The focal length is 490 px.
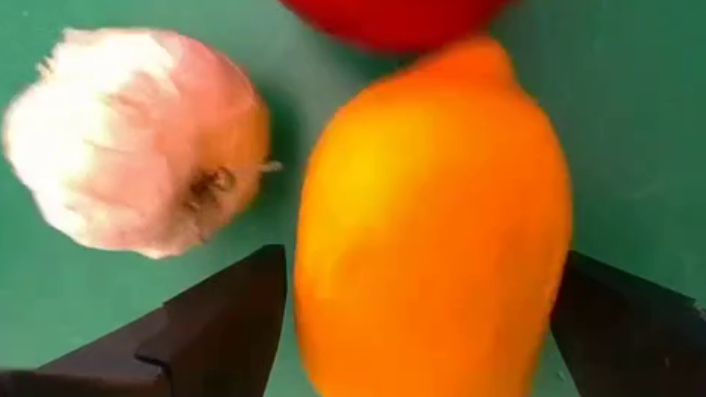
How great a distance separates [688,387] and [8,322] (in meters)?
0.158

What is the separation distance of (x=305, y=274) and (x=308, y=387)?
0.056m

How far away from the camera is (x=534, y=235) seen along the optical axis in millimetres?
79

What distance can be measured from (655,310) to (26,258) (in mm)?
149

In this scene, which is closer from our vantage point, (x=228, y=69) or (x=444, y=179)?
(x=444, y=179)

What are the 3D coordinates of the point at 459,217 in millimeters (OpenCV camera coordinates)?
(17, 3, 76)

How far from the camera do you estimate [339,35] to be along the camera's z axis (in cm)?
9.1

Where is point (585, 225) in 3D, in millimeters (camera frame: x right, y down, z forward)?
(58, 7, 117)

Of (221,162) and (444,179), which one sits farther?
(221,162)

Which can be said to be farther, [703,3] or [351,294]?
[703,3]

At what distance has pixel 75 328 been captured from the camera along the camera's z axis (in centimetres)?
13.5

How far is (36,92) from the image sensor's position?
9.0 centimetres

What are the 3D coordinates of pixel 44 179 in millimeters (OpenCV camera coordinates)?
(-54, -3, 88)

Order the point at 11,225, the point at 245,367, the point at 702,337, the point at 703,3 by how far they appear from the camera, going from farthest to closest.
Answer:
1. the point at 11,225
2. the point at 703,3
3. the point at 245,367
4. the point at 702,337

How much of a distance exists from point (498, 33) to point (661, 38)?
3.9cm

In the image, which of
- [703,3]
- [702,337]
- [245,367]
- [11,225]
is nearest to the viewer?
[702,337]

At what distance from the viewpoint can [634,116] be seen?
114 mm

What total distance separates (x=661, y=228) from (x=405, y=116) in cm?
8.0

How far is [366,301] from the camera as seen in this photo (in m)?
0.080

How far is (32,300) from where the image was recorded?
0.445 ft

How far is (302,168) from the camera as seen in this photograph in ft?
0.409

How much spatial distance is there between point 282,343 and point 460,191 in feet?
0.244

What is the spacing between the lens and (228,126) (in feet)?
0.311
